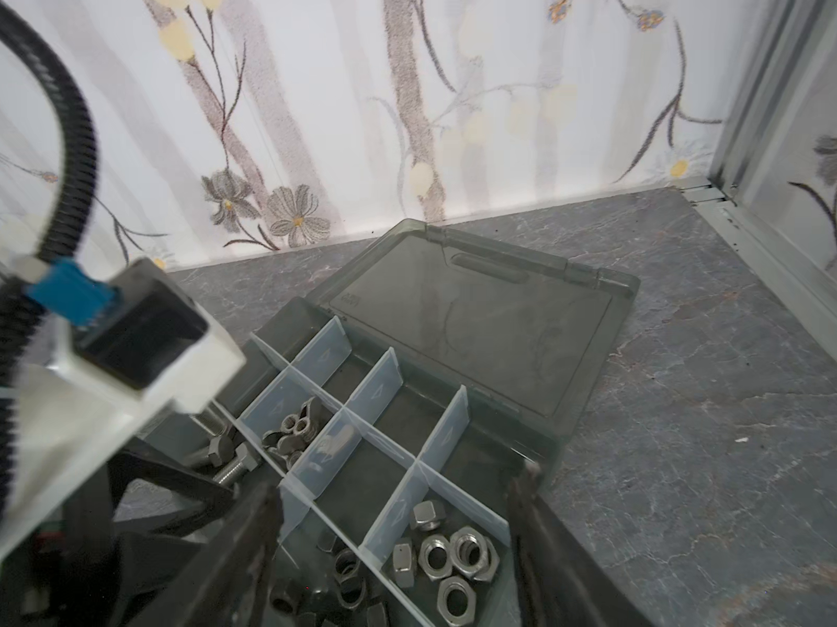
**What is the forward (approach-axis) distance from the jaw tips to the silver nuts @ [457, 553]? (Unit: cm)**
Around 7.9 centimeters forward.

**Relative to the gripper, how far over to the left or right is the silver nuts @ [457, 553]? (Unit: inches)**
Maybe 1.9 inches right.

